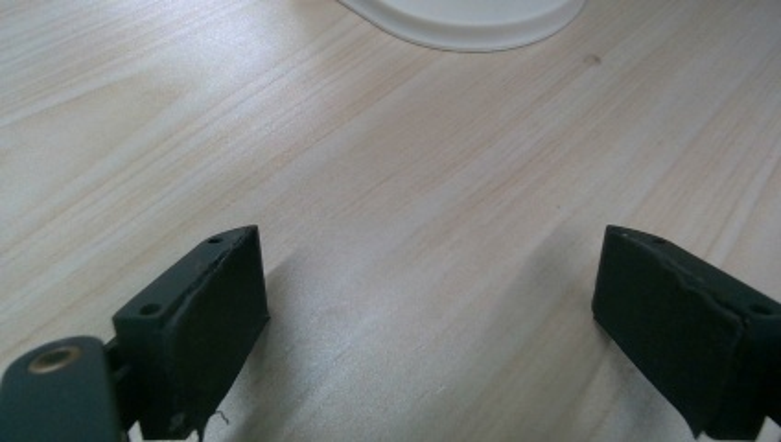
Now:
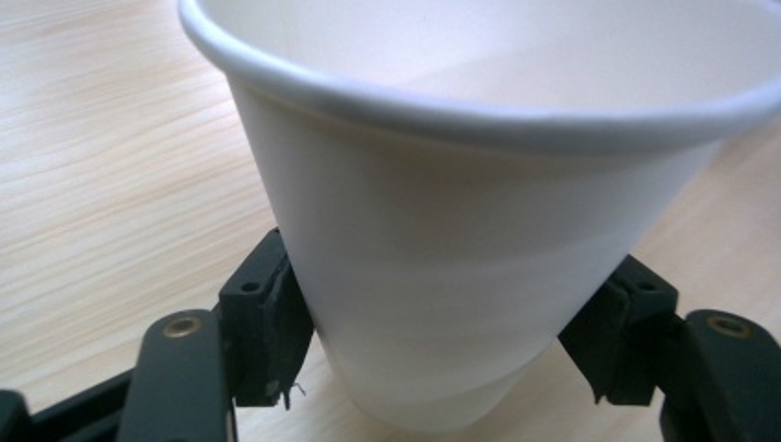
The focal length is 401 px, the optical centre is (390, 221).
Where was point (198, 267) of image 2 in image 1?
[118, 47]
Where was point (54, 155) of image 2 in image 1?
out of view
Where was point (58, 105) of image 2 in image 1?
out of view
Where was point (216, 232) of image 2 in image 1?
[132, 18]
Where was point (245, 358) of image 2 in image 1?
on the gripper
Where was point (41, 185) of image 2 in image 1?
out of view
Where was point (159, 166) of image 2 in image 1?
out of view
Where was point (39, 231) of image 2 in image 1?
out of view
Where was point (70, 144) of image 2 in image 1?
out of view
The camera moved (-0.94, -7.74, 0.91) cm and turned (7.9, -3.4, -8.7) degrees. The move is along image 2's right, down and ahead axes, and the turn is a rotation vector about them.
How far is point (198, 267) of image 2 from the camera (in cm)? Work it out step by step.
Match in image 1: (118, 47)
Lens distortion: small
With the camera's turn undone = (118, 47) rotated by (-7.9, 3.4, 8.7) degrees = (187, 81)
Parallax in y = 81 - 267 = -186 px
Pixels from centre = 81 - 221 = -140 px
Depth = (focal length · move down - pixels from centre · move ahead) / parallax = (401 · (-7.74) - (-140) · 0.91) / (-186) = (-3103.74 - (-127.4)) / (-186) = -2976.34 / (-186) = 16.0 cm
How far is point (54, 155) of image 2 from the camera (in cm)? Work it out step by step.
Match in image 1: out of view, so can't triangulate
Estimated depth ≈ 18.7 cm
